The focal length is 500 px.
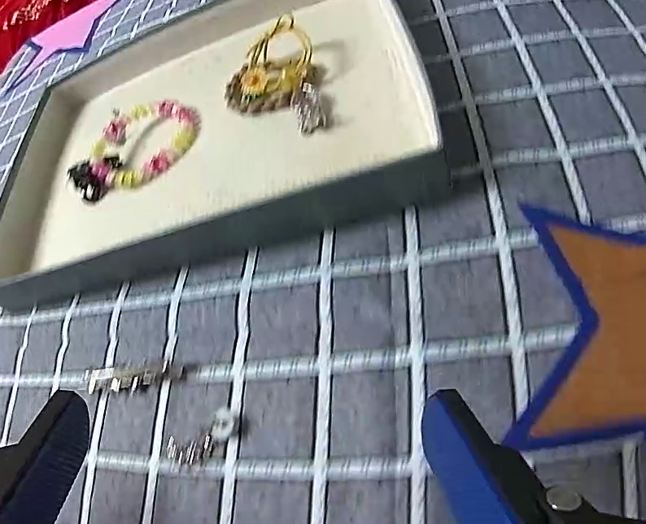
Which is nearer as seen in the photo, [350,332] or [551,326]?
[551,326]

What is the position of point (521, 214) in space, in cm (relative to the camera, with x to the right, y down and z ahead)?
(8.6, -2.0, 20.4)

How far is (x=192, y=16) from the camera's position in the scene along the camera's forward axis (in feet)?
1.109

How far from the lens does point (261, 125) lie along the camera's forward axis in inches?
11.15

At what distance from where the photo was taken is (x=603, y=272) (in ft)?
0.590

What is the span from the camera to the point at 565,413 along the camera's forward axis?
6.32 inches

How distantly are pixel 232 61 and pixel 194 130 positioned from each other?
0.223ft

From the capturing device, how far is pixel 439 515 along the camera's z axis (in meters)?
0.158

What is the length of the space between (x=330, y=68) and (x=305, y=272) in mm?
139

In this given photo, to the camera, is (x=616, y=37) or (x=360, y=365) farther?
(x=616, y=37)

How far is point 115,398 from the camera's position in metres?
0.228

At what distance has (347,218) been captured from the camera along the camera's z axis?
0.740 ft

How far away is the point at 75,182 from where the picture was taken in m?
0.300

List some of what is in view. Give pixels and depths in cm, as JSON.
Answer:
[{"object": "small silver charm", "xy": [206, 438], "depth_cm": 20.2}, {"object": "cream-lined tray", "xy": [202, 249], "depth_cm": 23.8}]

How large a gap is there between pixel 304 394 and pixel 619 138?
18.8 cm

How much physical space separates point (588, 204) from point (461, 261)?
0.064 meters

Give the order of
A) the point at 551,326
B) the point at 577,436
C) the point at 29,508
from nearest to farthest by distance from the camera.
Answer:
the point at 29,508 < the point at 577,436 < the point at 551,326

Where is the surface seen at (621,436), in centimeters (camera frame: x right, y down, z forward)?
(10.9, 6.1, 14.8)
